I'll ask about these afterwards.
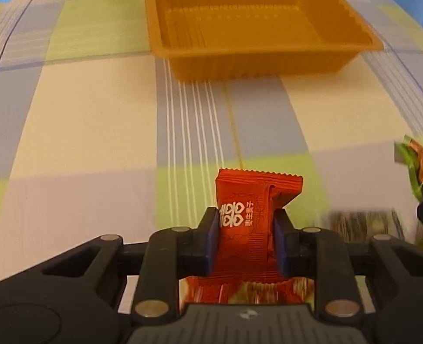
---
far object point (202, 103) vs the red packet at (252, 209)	Point (202, 103)
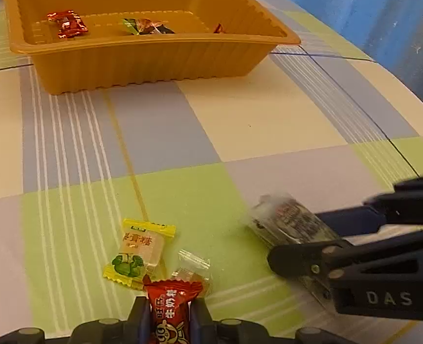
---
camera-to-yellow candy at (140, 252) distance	191 mm
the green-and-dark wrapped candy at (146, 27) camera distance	367 mm
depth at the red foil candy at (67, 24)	357 mm
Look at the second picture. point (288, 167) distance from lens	293 mm
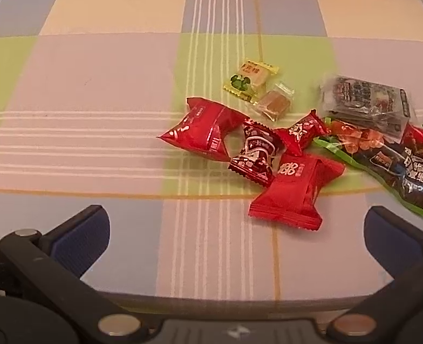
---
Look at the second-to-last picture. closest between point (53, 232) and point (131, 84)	Point (53, 232)
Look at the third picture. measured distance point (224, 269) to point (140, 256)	55 mm
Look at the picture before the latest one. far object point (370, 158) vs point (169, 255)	Point (370, 158)
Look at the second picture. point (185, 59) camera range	318 mm
